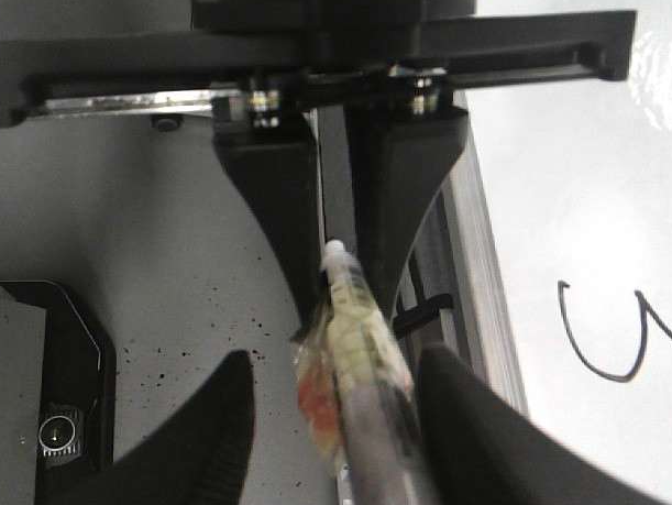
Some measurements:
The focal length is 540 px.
Please determine whether the point at 248,98 is closer to the camera than the point at 35,219.
yes

how far away is the point at 312,360 from the camera in this shot
(Unit: meters) Roughly is fine. Digits only.
0.14

What's the camera depth reading for the point at 241,124? (Unit: meters) Roughly is fine. Digits only.
0.12

Given 0.26m, is the point at 329,307 nearer the camera than that?
yes

What distance is the point at 176,237 from the camera at? (Unit: meters) Roughly is fine. Digits only.
1.12

Say the depth of the point at 298,473. (Unit: meters) Roughly is fine. Digits only.
1.02

